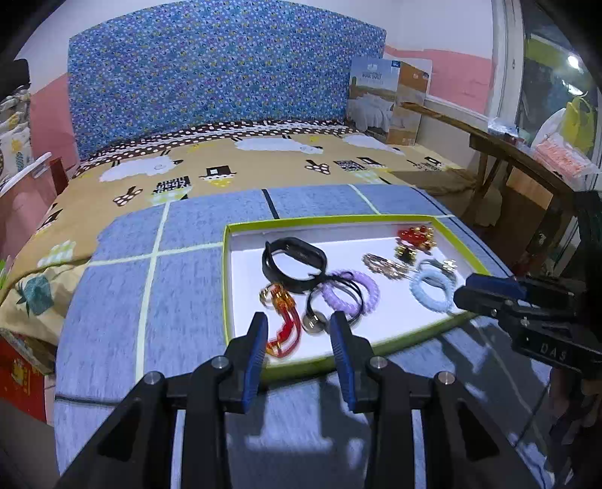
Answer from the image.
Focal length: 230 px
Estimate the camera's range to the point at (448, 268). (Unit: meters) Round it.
That's 0.23 m.
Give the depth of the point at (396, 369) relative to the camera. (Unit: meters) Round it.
Maybe 0.07 m.
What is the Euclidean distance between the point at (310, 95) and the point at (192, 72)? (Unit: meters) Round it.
0.71 m
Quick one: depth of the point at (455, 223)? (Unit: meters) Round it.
Looks like 0.35 m.
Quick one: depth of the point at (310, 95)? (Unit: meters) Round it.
That's 1.16 m.
